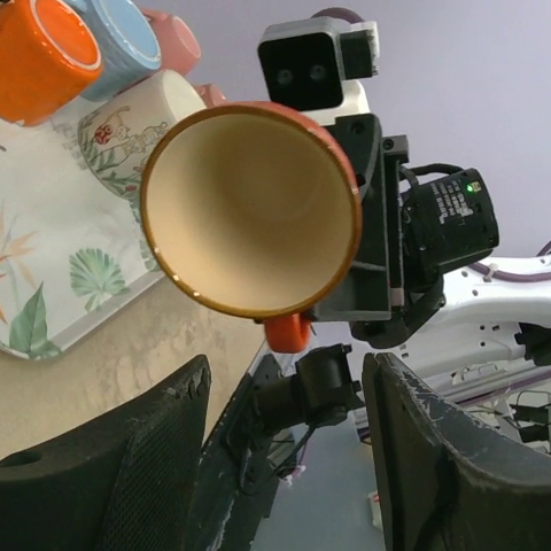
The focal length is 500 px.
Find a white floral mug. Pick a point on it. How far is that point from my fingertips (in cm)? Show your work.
Where the fingertips would meet: at (297, 363), depth ≈ 14.8 cm
White floral mug: at (124, 129), depth ≈ 49.3 cm
Forward = object depth - fingertip depth = 49.3 - 14.8 = 34.5 cm
Right of the fingertips ≈ -19.2 cm
Down from the fingertips ≈ -17.6 cm
Straight-line distance = sqrt(forward^2 + right^2 + down^2) = sqrt(34.5^2 + (-19.2)^2 + (-17.6)^2) = 43.2 cm
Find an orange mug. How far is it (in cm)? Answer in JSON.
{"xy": [26, 57], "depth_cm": 39.4}
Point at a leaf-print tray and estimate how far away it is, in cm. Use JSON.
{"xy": [26, 235], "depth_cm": 41.1}
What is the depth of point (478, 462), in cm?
7.2
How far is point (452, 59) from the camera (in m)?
0.73
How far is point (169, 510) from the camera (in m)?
0.11
